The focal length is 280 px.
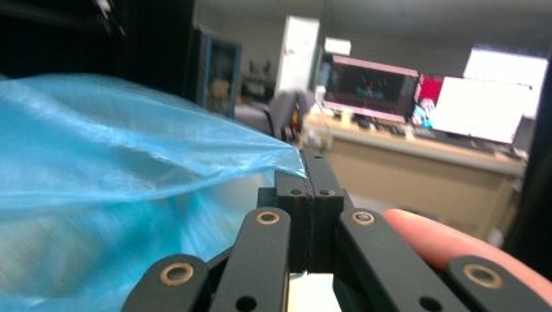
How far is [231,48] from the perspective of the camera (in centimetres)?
185.7

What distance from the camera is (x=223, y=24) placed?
684.4 centimetres

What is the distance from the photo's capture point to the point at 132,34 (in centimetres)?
140.6

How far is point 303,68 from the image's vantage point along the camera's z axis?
488.3 cm

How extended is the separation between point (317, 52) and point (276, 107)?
6.449ft

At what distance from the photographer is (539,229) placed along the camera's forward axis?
1147 millimetres

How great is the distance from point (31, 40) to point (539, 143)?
82.49 inches

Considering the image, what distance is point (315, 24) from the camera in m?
4.642

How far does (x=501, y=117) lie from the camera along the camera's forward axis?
1.720m

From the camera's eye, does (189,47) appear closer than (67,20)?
No

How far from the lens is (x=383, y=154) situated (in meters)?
1.665

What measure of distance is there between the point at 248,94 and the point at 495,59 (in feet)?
16.750

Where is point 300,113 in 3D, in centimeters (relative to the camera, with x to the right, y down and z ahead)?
(36.7, -61.7, 416.9)

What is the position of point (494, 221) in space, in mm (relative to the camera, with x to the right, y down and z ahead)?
(1262, 381, 1617)

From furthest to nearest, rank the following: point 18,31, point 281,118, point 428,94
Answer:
point 281,118
point 428,94
point 18,31

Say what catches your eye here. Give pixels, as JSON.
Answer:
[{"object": "bag", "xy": [117, 150]}]

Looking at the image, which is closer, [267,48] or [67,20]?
[67,20]

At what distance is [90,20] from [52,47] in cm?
21.7
